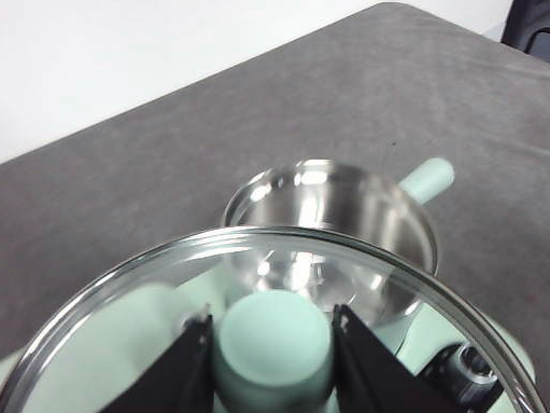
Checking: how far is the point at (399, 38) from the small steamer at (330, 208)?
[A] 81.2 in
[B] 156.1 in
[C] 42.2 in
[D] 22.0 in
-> D
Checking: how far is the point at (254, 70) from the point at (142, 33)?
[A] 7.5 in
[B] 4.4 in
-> A
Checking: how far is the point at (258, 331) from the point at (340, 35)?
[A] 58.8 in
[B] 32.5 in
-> B
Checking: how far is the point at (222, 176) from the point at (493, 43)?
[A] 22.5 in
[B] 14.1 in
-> A
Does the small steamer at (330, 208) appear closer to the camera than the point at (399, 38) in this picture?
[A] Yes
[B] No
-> A
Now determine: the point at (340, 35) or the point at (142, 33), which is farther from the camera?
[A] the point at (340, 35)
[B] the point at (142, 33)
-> A
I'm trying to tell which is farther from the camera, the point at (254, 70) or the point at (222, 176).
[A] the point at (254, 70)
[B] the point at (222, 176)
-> A
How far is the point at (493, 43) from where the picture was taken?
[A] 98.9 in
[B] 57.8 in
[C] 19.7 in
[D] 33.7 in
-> D
